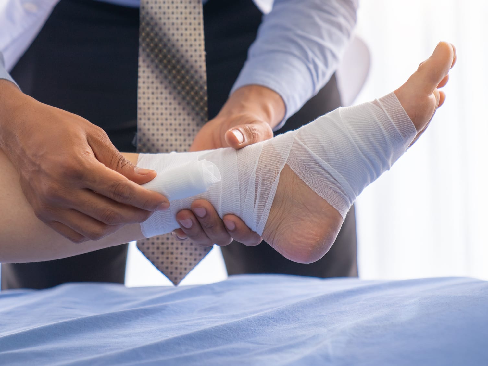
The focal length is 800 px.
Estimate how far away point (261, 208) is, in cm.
66.9
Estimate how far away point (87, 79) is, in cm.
89.6
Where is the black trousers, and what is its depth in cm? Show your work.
Pixel: (108, 100)
Edge pixels: (51, 18), (329, 276)
Span in pixels = √((329 - 51)² + (276 - 18)²) = 379 px
True span ≈ 42.5 cm
Distance = focal length · true span / span in pixels = 800 · 42.5 / 379 = 89.7 cm
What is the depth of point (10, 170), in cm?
67.1
